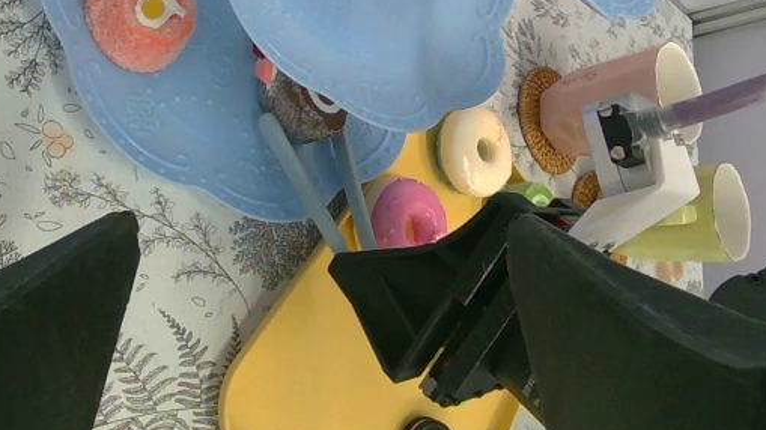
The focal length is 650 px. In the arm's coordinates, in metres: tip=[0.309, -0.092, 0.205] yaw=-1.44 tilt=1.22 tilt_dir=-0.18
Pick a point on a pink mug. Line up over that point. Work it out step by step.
Pink mug: at (655, 74)
Where the gripper would land: (50, 259)
Error right in the image: about 0.379 m
Error up in the image: about 0.144 m
Image right, in the arm's axes = (cos(yaw), sin(yaw)) = (cos(-1.44), sin(-1.44)) = (0.130, -0.991)
Image up, in the arm's axes = (-sin(yaw), cos(yaw)) = (0.991, 0.130)
Move = error right * image right + error up * image up = 0.379 * (0.130, -0.991) + 0.144 * (0.991, 0.130) = (0.192, -0.357) m
Goal = tip + move = (0.309, -0.092) + (0.192, -0.357) = (0.501, -0.449) m
Length of the move = sqrt(0.192^2 + (-0.357)^2) = 0.405 m
Already lined up (within 0.02 m)? 0.405 >= 0.02, so no
